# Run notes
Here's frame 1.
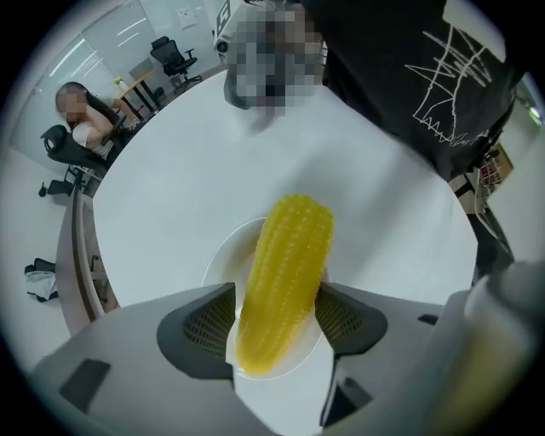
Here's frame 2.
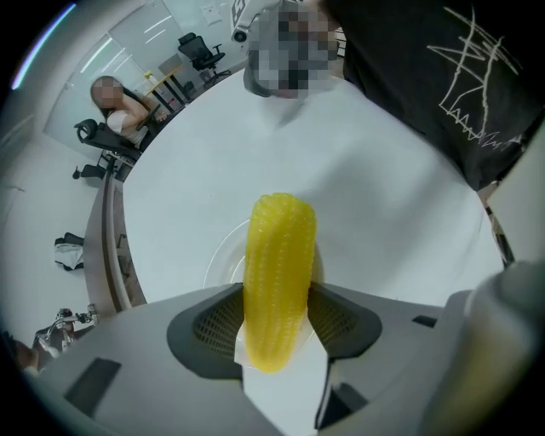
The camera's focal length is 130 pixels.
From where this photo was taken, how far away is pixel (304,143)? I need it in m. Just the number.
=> 0.143
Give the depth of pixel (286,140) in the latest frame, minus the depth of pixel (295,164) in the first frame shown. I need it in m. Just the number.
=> -0.025
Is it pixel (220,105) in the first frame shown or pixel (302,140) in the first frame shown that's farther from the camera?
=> pixel (220,105) in the first frame shown
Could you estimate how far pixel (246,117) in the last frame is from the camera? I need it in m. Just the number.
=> 0.162
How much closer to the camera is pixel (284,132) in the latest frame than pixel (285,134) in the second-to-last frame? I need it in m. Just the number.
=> 0.029
